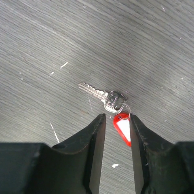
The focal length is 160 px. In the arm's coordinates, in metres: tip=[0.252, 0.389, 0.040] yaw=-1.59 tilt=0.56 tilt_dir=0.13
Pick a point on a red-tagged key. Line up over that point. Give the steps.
Red-tagged key: at (114, 100)
Where the gripper would land: (119, 108)
Offset right in the picture ≈ -0.005 m
Offset up in the picture ≈ 0.008 m
Picture right, in the arm's axes = (cos(yaw), sin(yaw)) = (cos(-1.59), sin(-1.59)) = (-0.019, -1.000)
Picture up, in the arm's axes = (-sin(yaw), cos(yaw)) = (1.000, -0.019)
Move = offset right × picture right + offset up × picture up = -0.005 × (-0.019, -1.000) + 0.008 × (1.000, -0.019) = (0.008, 0.005) m
Target = tip + move = (0.252, 0.389) + (0.008, 0.005) = (0.260, 0.394) m
Length of the move = √(0.008² + 0.005²) = 0.009 m
Already lined up (within 0.02 m)? 0.009 < 0.02, so yes
